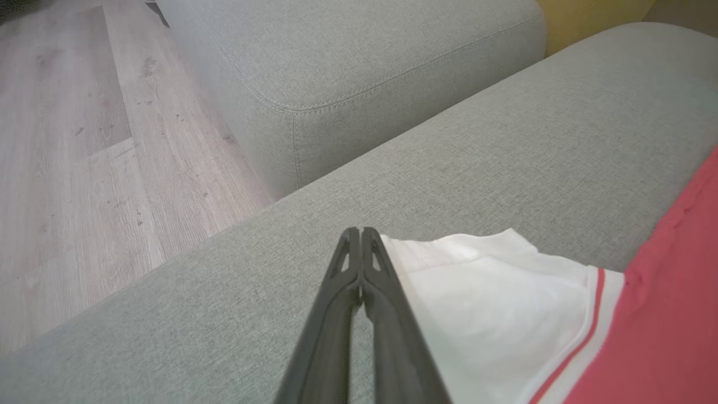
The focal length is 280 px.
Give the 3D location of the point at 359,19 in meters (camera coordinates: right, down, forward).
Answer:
(0.000, -0.280, 0.387)

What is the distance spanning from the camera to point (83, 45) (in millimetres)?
1087

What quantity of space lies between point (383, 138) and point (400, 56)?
10.9cm

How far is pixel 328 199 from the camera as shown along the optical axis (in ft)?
0.741

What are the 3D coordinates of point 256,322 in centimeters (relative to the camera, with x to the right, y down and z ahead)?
(-6.3, 6.6, 16.6)

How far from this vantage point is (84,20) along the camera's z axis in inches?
47.88

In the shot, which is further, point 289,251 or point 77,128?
point 77,128

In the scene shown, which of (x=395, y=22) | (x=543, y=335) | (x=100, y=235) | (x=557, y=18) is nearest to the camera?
(x=543, y=335)

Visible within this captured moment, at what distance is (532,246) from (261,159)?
1.154 feet

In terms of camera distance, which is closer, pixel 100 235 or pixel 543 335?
pixel 543 335

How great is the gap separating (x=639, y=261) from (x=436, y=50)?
1.137ft

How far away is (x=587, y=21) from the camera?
481mm

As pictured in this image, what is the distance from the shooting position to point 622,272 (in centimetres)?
16.4

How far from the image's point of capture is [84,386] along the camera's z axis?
0.154 meters

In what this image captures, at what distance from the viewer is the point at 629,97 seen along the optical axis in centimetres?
26.4

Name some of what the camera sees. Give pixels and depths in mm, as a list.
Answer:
- wooden floor (67, 168): 733 mm

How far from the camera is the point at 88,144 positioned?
2.561 feet

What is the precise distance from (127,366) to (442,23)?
1.690 ft
